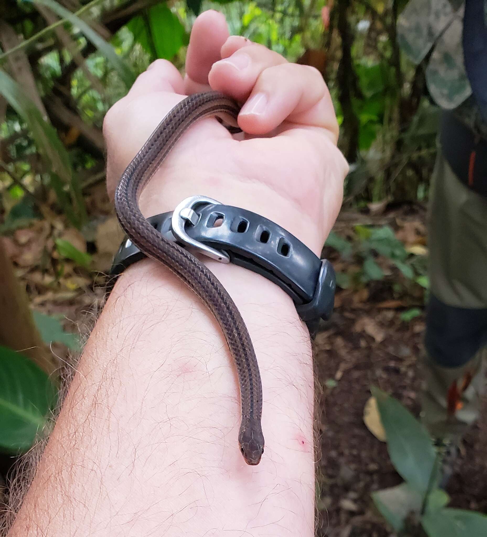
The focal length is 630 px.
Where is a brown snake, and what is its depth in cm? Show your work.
Pixel: (187, 260)
Edges: (158, 126), (257, 462)
Span in the image = sqrt((257 - 158)^2 + (462 - 126)^2) = 350 px
True span ≈ 11.8 cm
Depth = focal length * true span / span in the image = 630 * 11.8 / 350 = 21.2 cm
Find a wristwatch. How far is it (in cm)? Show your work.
Pixel: (245, 252)
Edges: (150, 216), (334, 284)
Span in the image = sqrt((334 - 150)^2 + (284 - 216)^2) = 196 px
True span ≈ 6.5 cm
Depth = focal length * true span / span in the image = 630 * 6.5 / 196 = 20.9 cm
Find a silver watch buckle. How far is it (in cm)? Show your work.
Pixel: (193, 219)
Edges: (181, 201), (220, 262)
Span in the image = sqrt((220 - 181)^2 + (262 - 201)^2) = 72 px
True span ≈ 2.4 cm
Depth = focal length * true span / span in the image = 630 * 2.4 / 72 = 21.0 cm
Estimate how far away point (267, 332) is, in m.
0.20
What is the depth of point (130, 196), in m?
0.24
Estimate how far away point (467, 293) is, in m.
0.32
